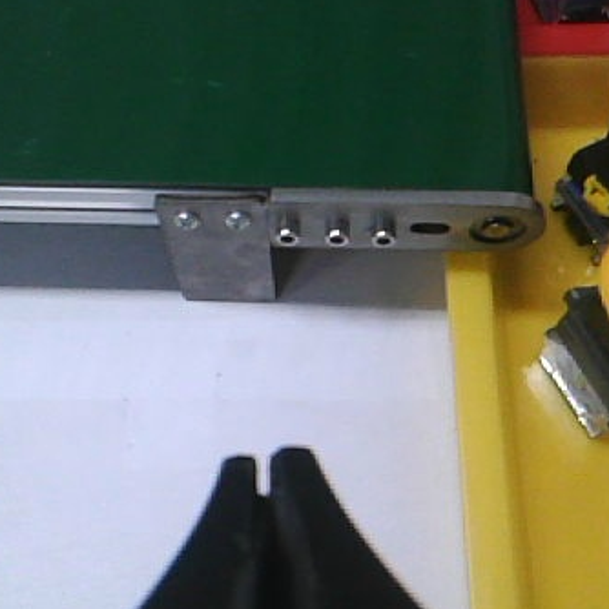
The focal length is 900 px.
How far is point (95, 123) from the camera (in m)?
0.279
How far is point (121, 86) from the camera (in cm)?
28.5
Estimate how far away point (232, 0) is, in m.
0.298
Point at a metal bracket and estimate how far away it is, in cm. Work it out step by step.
Pixel: (216, 234)
Edges: (168, 247), (270, 247)
Apparent size = 270 − 168 = 102 px
Physical size ≈ 3.3 cm
Depth = focal length × physical size ÷ apparent size = 900 × 3.3 ÷ 102 = 29.1 cm
